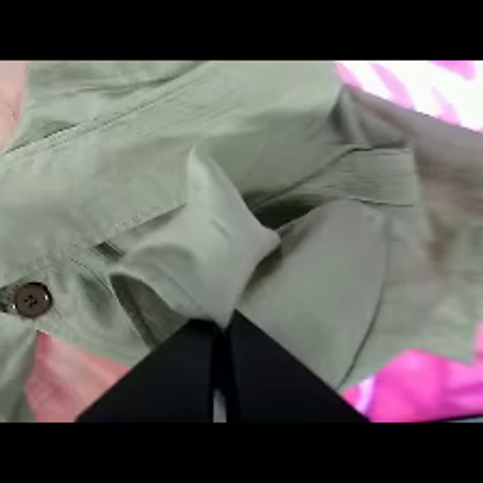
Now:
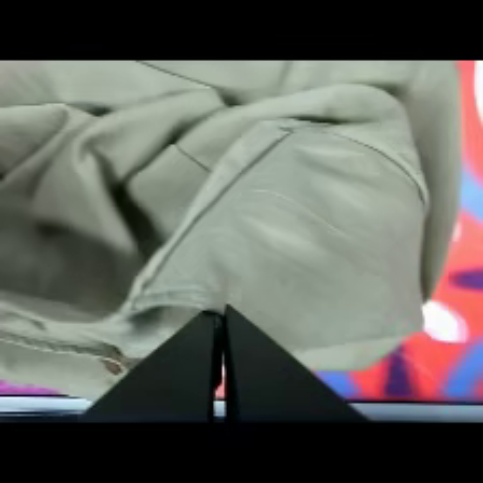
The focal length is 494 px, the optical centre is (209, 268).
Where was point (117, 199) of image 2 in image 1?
out of view
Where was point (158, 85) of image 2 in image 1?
out of view
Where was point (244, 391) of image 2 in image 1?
on the gripper
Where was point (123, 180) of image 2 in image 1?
out of view
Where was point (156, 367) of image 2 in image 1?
on the gripper
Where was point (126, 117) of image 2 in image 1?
out of view
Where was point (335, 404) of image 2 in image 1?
on the gripper
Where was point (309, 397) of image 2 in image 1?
on the gripper
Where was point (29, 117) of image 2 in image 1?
out of view
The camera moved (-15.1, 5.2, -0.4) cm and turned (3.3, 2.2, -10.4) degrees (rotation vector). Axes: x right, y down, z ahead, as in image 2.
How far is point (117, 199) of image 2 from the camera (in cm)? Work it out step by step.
Same point in image 1: out of view, so can't triangulate
Depth by eye ≈ 33.8 cm
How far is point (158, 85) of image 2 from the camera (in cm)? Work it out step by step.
Same point in image 1: out of view, so can't triangulate
Depth by eye ≈ 32.1 cm
